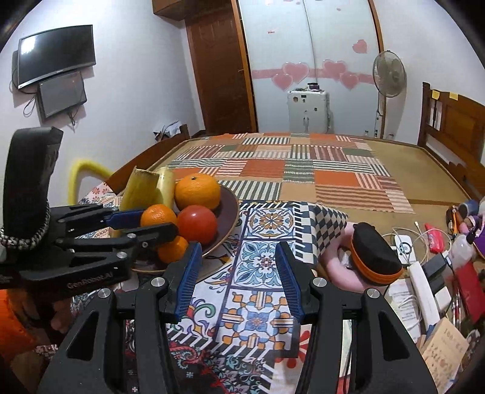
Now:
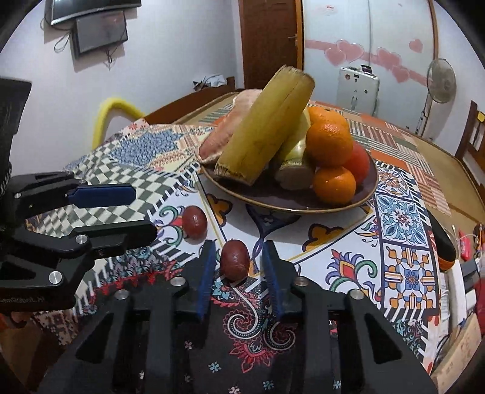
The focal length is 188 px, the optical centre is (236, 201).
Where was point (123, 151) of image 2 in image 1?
hidden
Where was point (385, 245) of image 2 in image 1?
[232, 290]
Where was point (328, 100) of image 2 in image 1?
[279, 127]
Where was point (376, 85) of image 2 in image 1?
[324, 100]
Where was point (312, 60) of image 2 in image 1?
[261, 90]
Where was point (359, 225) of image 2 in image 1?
[211, 275]
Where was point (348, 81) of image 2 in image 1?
[297, 103]
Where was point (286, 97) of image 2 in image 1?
[131, 196]
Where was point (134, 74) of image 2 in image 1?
[97, 134]
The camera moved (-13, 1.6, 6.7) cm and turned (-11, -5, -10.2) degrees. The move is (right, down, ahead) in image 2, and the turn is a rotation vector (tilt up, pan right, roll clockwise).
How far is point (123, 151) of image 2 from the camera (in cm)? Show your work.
In image 1: hidden, so can't triangulate
Depth by eye ≈ 27.9 cm
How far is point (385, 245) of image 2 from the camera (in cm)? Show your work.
In image 1: (232, 290)
Lens distortion: too large to triangulate
Depth by eye ≈ 12.1 cm
